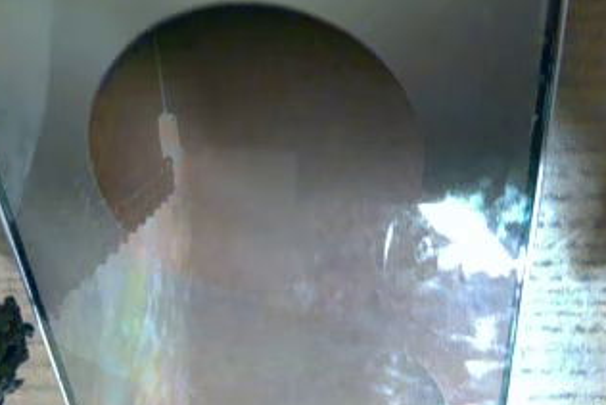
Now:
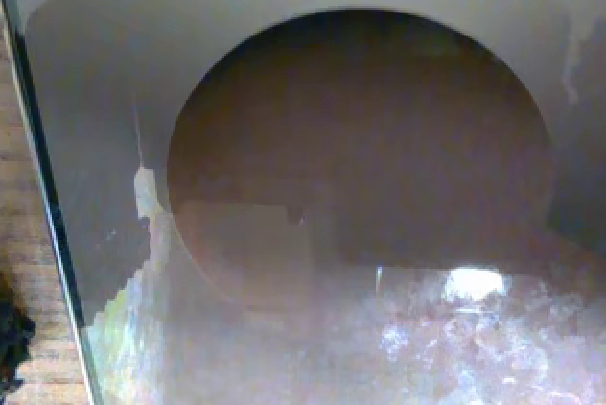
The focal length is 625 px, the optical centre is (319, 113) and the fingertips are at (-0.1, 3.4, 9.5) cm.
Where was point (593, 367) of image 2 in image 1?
[484, 311]
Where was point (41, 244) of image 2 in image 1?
out of view
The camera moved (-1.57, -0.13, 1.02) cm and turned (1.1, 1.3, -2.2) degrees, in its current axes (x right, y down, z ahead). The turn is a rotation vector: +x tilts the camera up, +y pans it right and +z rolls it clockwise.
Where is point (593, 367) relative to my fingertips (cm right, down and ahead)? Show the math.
Match in image 1: (484, 311)
Lens distortion: small
Without the rotation = (484, 311) rotated by (-1.1, -1.3, 2.2) degrees = (462, 329)
Parallax in x = 462 - 593 = -131 px
Pixels from centre = 462 - 319 = 143 px
Depth = (focal length * move right - pixels from centre * move ahead) / parallax = (625 * (-1.57) - 143 * 1.02) / (-131) = (-981.25 - 145.86) / (-131) = -1127.11 / (-131) = 8.6 cm
Right of the camera = (x - centre x) * depth / focal length = (593 - 319) * 8.6 / 625 = 3.8 cm
Down from the camera = (y - centre y) * depth / focal length = (367 - 113) * 8.6 / 625 = 3.5 cm
Offset = (right, down, depth) - fingertips = (3.8, 3.5, 8.6) - (-0.1, 3.4, 9.5) = (3.9, 0.1, -0.9) cm
Between the fingers? maybe
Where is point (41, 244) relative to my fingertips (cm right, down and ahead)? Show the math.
Match in image 1: out of view, so can't triangulate
Depth: about 8.7 cm
Right of the camera = (x - centre x) * depth / focal length = (41 - 319) * 8.7 / 625 = -3.9 cm
Down from the camera = (y - centre y) * depth / focal length = (244 - 113) * 8.7 / 625 = 1.8 cm
Offset = (right, down, depth) - fingertips = (-3.9, 1.8, 8.7) - (-0.1, 3.4, 9.5) = (-3.8, -1.6, -0.8) cm
Between the fingers? maybe
